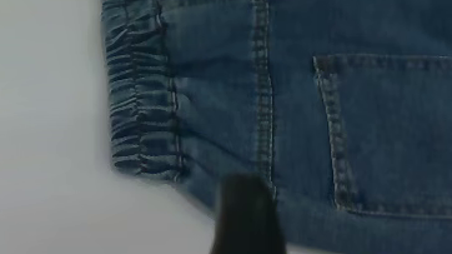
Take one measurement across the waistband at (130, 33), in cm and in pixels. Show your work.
Physical size ≈ 4.2 cm
Endpoints: (103, 36), (164, 30)
Size in the image = √((164 - 103)² + (36 - 30)²) = 61 px
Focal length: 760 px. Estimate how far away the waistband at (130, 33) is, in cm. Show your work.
Depth = focal length × physical size / size in the image = 760 × 4.2 / 61 = 52.3 cm
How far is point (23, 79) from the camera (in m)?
0.521
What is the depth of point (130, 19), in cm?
53.0
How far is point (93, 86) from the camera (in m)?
0.517
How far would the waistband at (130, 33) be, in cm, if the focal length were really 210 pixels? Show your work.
Depth = focal length × physical size / size in the image = 210 × 4.2 / 61 = 14.5 cm
